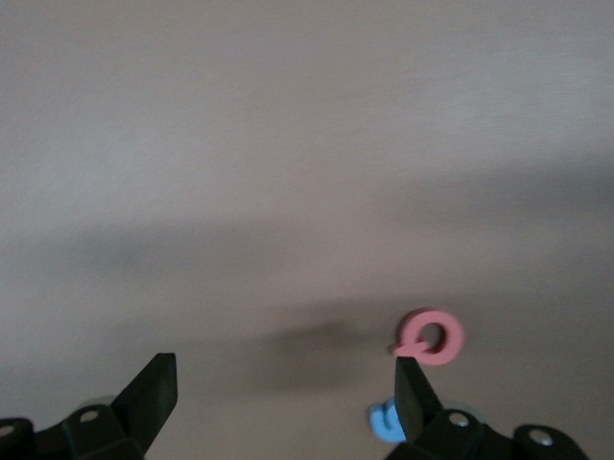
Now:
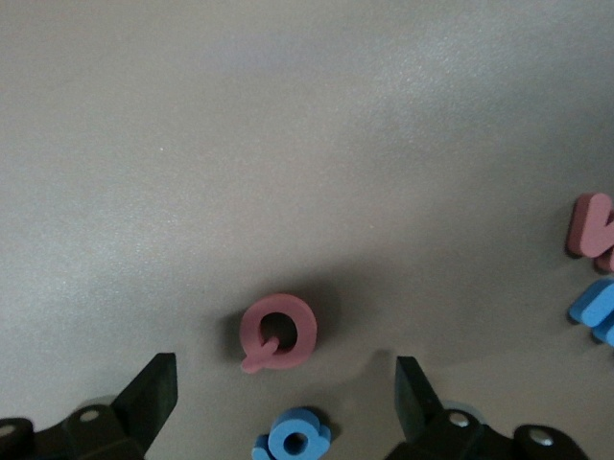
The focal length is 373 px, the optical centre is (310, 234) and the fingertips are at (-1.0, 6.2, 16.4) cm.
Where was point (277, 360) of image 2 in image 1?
[425, 357]
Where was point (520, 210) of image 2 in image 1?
out of view
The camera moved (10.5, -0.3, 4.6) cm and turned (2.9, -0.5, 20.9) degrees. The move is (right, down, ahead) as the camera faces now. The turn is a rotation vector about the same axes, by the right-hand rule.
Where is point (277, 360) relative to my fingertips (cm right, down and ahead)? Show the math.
In image 1: (425, 357)
Lens distortion: small
With the camera's turn undone = (425, 357) rotated by (-2.9, 0.5, -20.9) degrees = (471, 327)
Disparity in x = 471 - 277 = 194 px
Pixels from centre = 471 - 310 = 161 px
Depth = (focal length * move right - pixels from centre * move ahead) / disparity = (373 * 10.5 - 161 * 4.6) / 194 = (3916.5 - 740.6) / 194 = 3175.9 / 194 = 16.4 cm
Right of the camera = (x - centre x) * depth / focal length = (277 - 310) * 16.4 / 373 = -1.5 cm
Down from the camera = (y - centre y) * depth / focal length = (360 - 234) * 16.4 / 373 = 5.5 cm
Offset = (right, down, depth) - fingertips = (-1.5, 5.5, 16.4) - (-1.0, 6.2, 16.4) = (-0.5, -0.7, 0.0) cm
Between the fingers? yes
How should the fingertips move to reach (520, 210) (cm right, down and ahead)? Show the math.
In image 1: out of view, so can't triangulate
Depth by eye: about 15.3 cm
Right of the camera = (x - centre x) * depth / focal length = (520 - 310) * 15.3 / 373 = 8.6 cm
Down from the camera = (y - centre y) * depth / focal length = (210 - 234) * 15.3 / 373 = -1.0 cm
Offset = (right, down, depth) - fingertips = (8.6, -1.0, 15.3) - (-1.0, 6.2, 16.4) = (9.6, -7.2, -1.1) cm
Between the fingers? no
